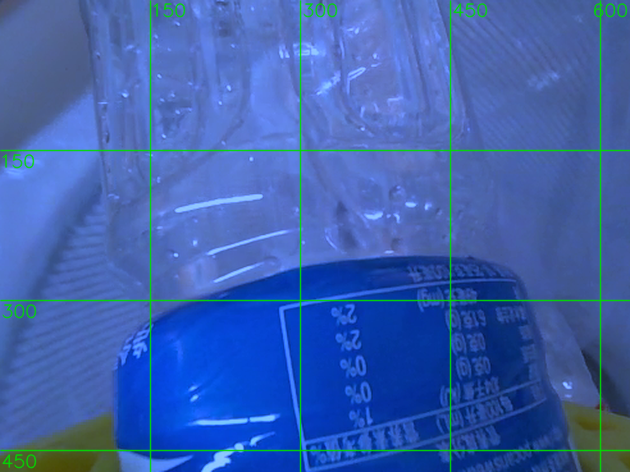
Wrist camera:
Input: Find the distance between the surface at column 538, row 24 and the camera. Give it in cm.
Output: 17
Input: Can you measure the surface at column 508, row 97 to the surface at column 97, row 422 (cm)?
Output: 17
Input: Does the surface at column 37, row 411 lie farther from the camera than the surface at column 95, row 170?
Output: no
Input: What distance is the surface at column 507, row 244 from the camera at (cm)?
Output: 25
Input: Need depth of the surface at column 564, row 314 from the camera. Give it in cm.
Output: 27
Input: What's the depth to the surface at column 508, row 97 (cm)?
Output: 19
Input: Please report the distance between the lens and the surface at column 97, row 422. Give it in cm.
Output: 8
